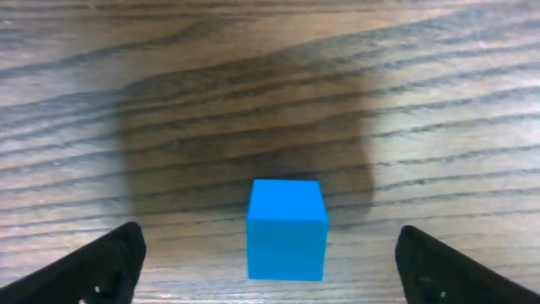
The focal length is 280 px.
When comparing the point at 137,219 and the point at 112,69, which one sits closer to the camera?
the point at 112,69

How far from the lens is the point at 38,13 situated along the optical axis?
0.089m

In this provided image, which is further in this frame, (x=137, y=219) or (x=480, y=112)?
(x=137, y=219)

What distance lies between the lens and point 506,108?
94 millimetres

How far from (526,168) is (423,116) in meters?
0.046

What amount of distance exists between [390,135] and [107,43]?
0.335 ft

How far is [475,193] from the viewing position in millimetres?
106

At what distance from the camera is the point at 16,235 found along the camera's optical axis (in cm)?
12.0

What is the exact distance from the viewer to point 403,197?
10.8 cm

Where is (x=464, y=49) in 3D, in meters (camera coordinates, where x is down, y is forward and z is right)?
(-0.034, 0.088, 0.063)

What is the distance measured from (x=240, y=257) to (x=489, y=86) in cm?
11.4

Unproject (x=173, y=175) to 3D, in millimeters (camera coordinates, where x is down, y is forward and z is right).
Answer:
(8, 107, -37)

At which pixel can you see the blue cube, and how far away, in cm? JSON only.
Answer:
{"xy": [287, 228], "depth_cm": 8.3}

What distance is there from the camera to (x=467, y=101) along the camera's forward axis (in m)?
0.094

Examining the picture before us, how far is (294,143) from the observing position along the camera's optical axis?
101mm

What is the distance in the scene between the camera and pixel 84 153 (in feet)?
0.346

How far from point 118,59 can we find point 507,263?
0.174 metres
